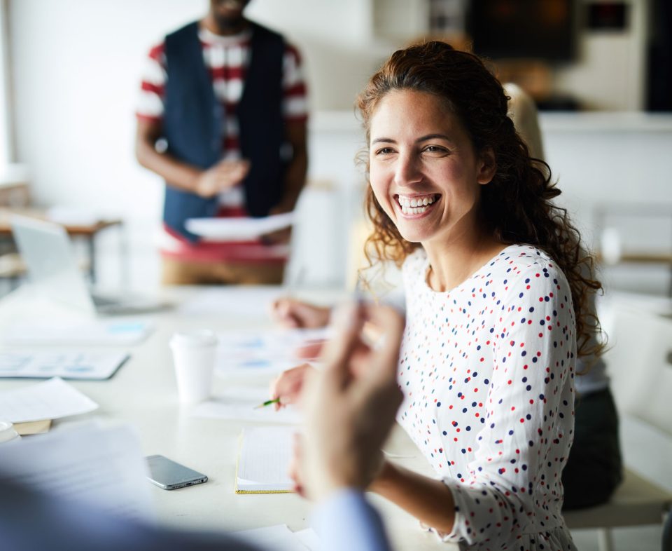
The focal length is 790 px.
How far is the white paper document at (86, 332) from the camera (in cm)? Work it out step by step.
Endpoints: (4, 332), (151, 332)
Real size ≈ 32.2 cm
Apparent size = 151 - 4 = 147 px
Depth = focal length × real size / apparent size = 790 × 32.2 / 147 = 173.0 cm
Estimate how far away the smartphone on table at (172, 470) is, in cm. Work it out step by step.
Endpoints: (146, 456), (204, 483)
Real size ≈ 8.1 cm
Apparent size = √((204 - 146)² + (483 - 456)²) = 64 px
Depth = focal length × real size / apparent size = 790 × 8.1 / 64 = 100.0 cm
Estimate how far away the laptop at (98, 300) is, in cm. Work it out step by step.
Endpoints: (13, 214), (173, 307)
Real size ≈ 45.4 cm
Apparent size = √((173 - 13)² + (307 - 214)²) = 185 px
Depth = focal length × real size / apparent size = 790 × 45.4 / 185 = 193.9 cm
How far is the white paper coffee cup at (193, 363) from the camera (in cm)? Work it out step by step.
Endpoints: (191, 332), (198, 403)
Real size ≈ 12.0 cm
Apparent size = √((198 - 191)² + (403 - 332)²) = 71 px
Depth = focal length × real size / apparent size = 790 × 12.0 / 71 = 133.5 cm
